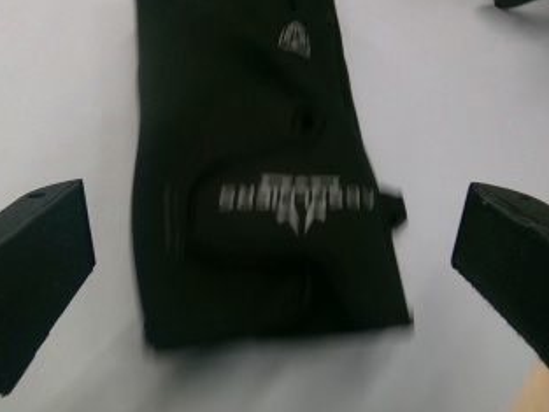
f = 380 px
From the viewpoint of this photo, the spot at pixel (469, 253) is 3.2 inches away.
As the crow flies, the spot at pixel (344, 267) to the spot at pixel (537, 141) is 5.5 inches.
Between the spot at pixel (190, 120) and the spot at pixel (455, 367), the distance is 5.3 inches.
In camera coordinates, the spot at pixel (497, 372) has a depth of 5.7 inches.
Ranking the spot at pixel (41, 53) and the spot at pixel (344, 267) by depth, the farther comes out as the spot at pixel (41, 53).
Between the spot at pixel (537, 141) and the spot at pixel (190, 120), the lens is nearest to the spot at pixel (190, 120).
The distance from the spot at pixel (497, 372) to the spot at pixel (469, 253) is 3.7 inches.
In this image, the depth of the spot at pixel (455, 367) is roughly 5.7 inches.
